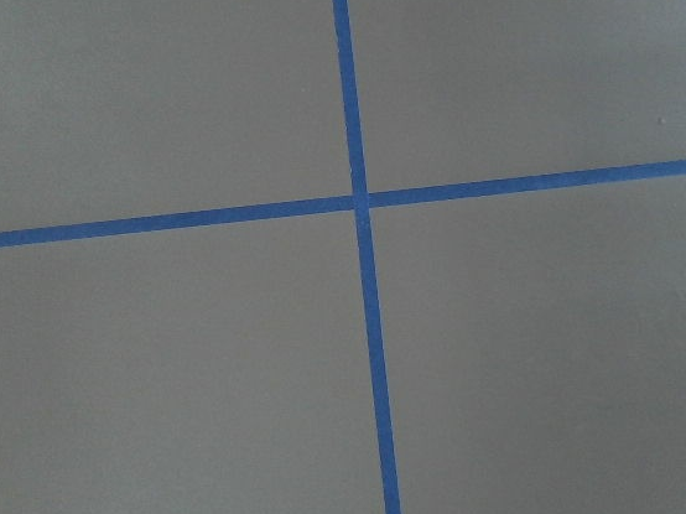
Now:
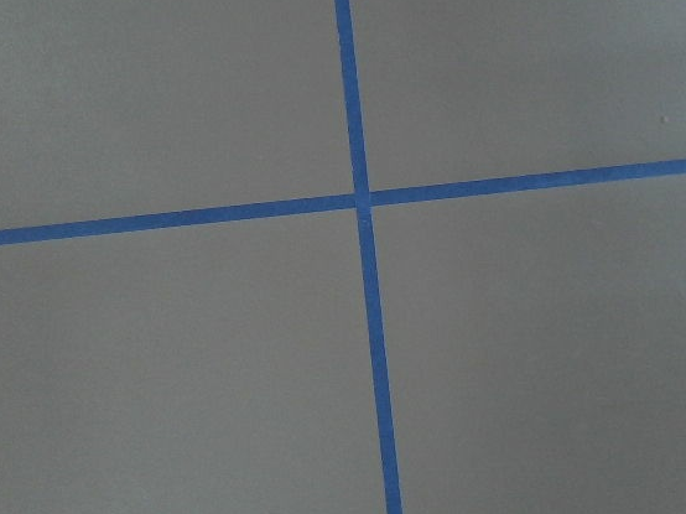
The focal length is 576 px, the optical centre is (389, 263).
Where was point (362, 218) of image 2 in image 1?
[360, 220]
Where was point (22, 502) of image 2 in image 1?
[22, 503]
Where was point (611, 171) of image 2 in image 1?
[608, 173]
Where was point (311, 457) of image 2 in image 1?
[310, 458]
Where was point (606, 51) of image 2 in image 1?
[603, 53]
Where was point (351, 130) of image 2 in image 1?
[349, 132]
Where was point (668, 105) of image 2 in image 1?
[665, 107]
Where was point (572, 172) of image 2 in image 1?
[570, 174]
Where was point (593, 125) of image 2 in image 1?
[591, 127]
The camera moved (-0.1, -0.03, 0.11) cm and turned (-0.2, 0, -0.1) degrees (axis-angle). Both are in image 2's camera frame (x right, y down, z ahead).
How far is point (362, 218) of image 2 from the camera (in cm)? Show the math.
In image 1: (360, 220)
Lens distortion: small
Corrected for the turn = (360, 220) rotated by (0.2, 0, 0.1) degrees = (360, 218)
Parallax in x = 360 - 362 = -2 px, too small to triangulate
Depth by eye ≈ 38.7 cm
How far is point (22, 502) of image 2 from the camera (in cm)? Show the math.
In image 1: (22, 503)
Lens distortion: small
Corrected for the turn = (22, 503) rotated by (0.2, 0, 0.1) degrees = (22, 500)
Parallax in y = 500 - 502 = -2 px, too small to triangulate
Depth by eye ≈ 38.5 cm
